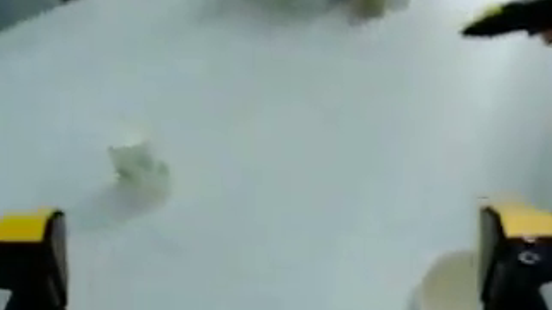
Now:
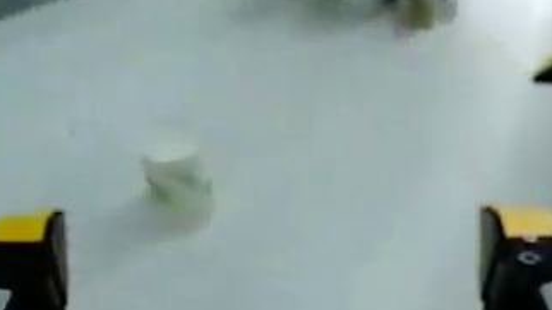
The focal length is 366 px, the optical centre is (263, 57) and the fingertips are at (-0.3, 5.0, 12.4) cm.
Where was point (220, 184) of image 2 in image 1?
[184, 174]
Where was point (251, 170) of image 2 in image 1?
[210, 159]
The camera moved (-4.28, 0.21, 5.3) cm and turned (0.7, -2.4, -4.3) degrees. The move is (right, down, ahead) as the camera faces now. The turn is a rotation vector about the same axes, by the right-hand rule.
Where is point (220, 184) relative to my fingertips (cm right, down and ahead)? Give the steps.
In image 1: (184, 174)
Lens distortion: too large to triangulate
Depth ≈ 34.6 cm
Right of the camera ≈ -4.3 cm
Down from the camera ≈ 12.6 cm
Offset = (right, down, depth) - fingertips = (-4.3, 12.6, 34.6) - (-0.3, 5.0, 12.4) = (-4.0, 7.6, 22.2) cm
Is that point where the fingertips would close? no
